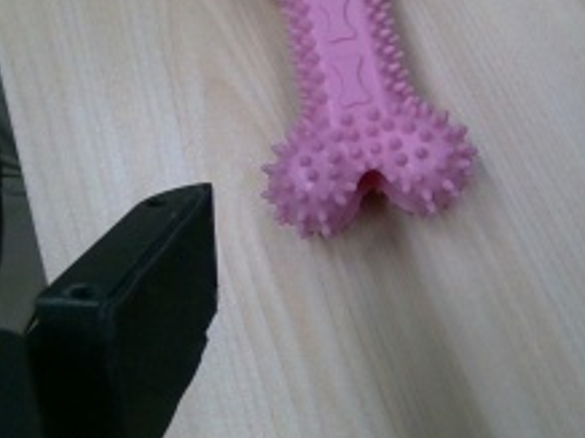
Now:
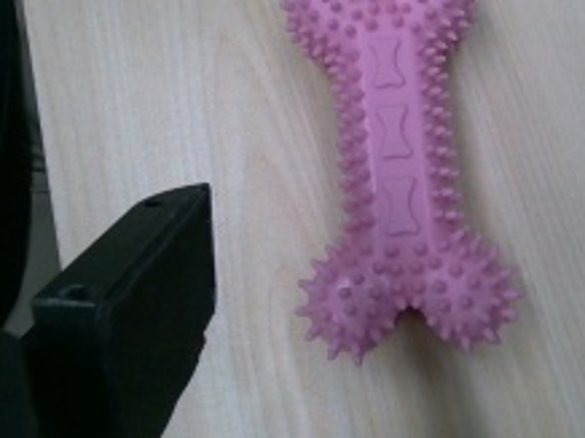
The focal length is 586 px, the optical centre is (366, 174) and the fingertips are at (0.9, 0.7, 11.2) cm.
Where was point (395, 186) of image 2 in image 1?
[344, 65]
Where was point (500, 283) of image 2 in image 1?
[452, 136]
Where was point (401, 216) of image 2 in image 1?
[352, 89]
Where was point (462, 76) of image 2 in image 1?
out of view
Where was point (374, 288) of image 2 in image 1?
[333, 154]
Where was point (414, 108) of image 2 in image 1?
out of view
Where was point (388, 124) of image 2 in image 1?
[332, 13]
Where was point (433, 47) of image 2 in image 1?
out of view
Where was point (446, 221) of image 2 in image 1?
[396, 92]
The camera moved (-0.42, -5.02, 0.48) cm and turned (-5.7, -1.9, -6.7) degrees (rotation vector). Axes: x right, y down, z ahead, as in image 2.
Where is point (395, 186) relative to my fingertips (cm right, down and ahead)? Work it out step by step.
Same point in image 1: (344, 65)
Lens distortion: small
With the camera's turn undone = (344, 65) rotated by (5.7, 1.9, 6.7) degrees = (380, 3)
Parallax in y = 3 - 186 = -183 px
Pixels from centre = 3 - 174 = -171 px
Depth = (focal length × move down - pixels from centre × move ahead) / parallax = (586 × (-5.02) - (-171) × 0.48) / (-183) = (-2941.72 - (-82.08)) / (-183) = -2859.64 / (-183) = 15.6 cm
Right of the camera = (x - centre x) × depth / focal length = (395 - 366) × 15.6 / 586 = 0.8 cm
Down from the camera = (y - centre y) × depth / focal length = (186 - 174) × 15.6 / 586 = 0.3 cm
Offset = (right, down, depth) - fingertips = (0.8, 0.3, 15.6) - (0.9, 0.7, 11.2) = (-0.1, -0.4, 4.4) cm
Would closing now pinch that exact spot? no
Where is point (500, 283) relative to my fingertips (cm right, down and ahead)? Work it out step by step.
Same point in image 1: (452, 136)
Lens distortion: small
With the camera's turn undone = (452, 136) rotated by (5.7, 1.9, 6.7) degrees = (480, 88)
Parallax in y = 88 - 283 = -195 px
Pixels from centre = 88 - 174 = -86 px
Depth = (focal length × move down - pixels from centre × move ahead) / parallax = (586 × (-5.02) - (-86) × 0.48) / (-195) = (-2941.72 - (-41.28)) / (-195) = -2900.44 / (-195) = 14.9 cm
Right of the camera = (x - centre x) × depth / focal length = (500 - 366) × 14.9 / 586 = 3.4 cm
Down from the camera = (y - centre y) × depth / focal length = (283 - 174) × 14.9 / 586 = 2.8 cm
Offset = (right, down, depth) - fingertips = (3.4, 2.8, 14.9) - (0.9, 0.7, 11.2) = (2.5, 2.1, 3.7) cm
Would closing now pinch that exact spot? no
